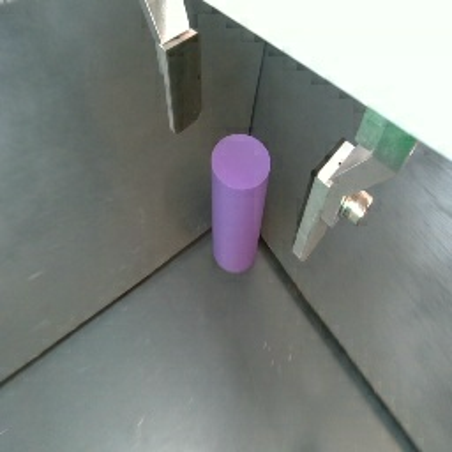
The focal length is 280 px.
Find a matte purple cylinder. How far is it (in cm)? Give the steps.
Location: (241, 163)
Endpoints: (212, 203), (263, 203)
Size in pixels = 263 - 212 = 51 px
Real size: about 4.5 cm
Distance = focal length * real size / size in pixels = 280 * 4.5 / 51 = 24.7 cm
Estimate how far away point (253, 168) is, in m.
0.23
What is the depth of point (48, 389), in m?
0.24
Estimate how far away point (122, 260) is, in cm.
27.3
